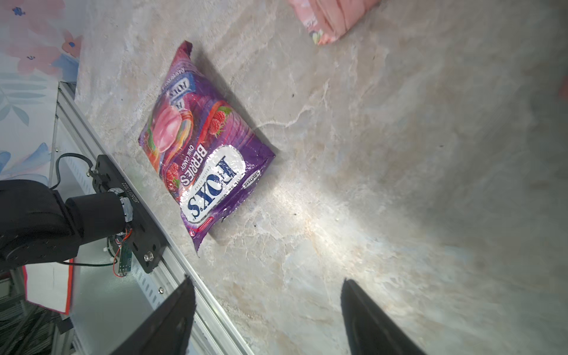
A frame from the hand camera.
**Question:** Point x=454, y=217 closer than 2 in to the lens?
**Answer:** No

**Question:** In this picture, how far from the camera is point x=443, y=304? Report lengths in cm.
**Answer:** That's 13.2 cm.

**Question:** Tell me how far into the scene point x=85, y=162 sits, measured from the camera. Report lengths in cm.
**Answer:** It's about 37.8 cm away.

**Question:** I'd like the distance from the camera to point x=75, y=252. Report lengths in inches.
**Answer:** About 9.8 in.

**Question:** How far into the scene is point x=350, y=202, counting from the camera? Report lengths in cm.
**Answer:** Roughly 15.4 cm.

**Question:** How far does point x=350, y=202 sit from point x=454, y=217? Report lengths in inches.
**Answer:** Roughly 2.4 in.

